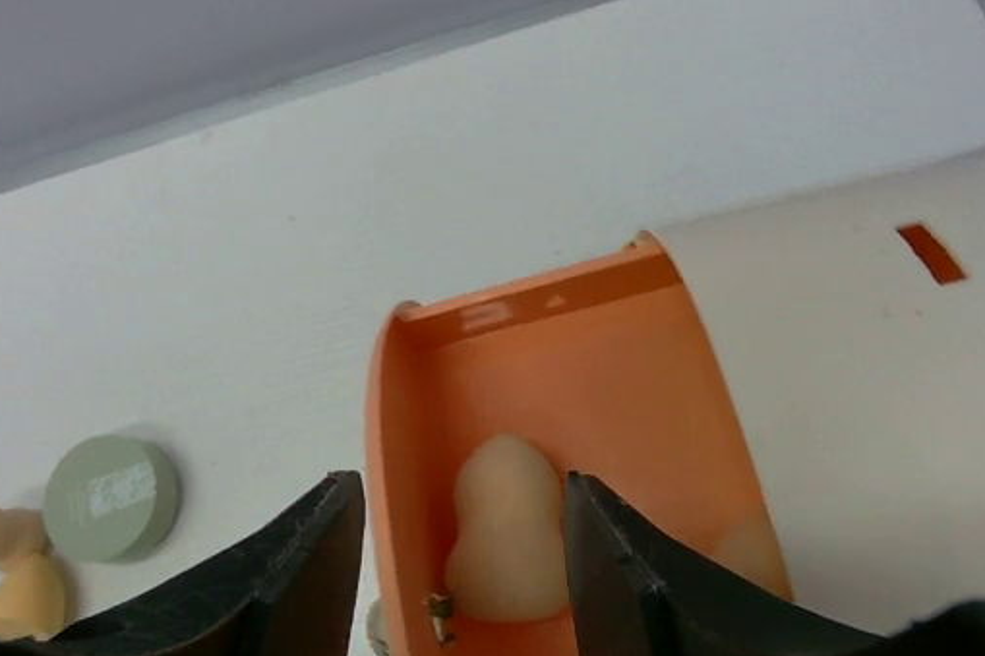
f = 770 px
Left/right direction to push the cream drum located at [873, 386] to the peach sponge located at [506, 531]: left.
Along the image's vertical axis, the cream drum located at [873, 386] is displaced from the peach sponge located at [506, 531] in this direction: up.
